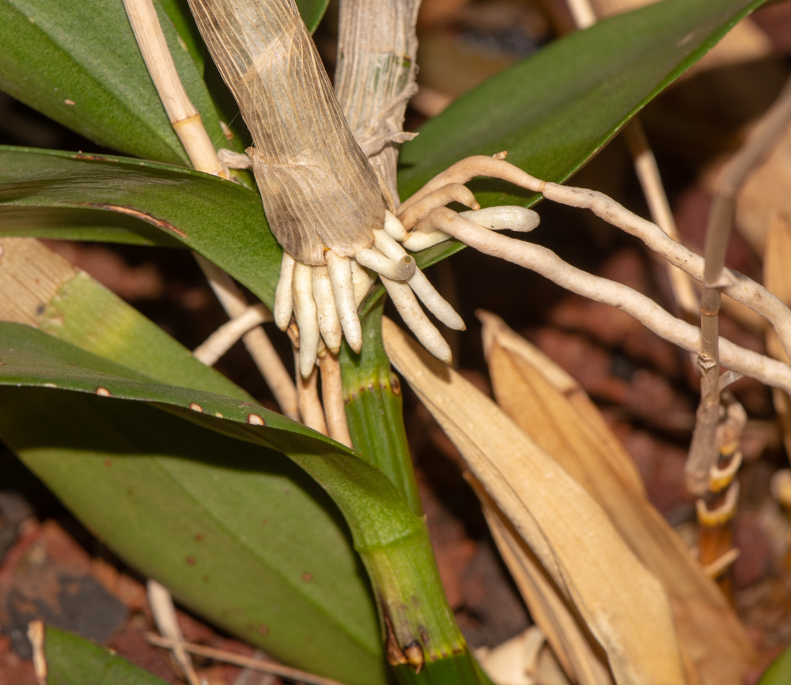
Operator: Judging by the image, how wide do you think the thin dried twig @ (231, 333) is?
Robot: 0.5 cm
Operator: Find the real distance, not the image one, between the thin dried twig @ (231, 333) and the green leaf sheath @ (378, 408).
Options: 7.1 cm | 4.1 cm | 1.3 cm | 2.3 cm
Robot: 4.1 cm
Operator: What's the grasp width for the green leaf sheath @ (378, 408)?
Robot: 1.1 cm
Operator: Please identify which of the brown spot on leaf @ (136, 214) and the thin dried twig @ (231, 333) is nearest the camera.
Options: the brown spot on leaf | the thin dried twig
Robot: the brown spot on leaf
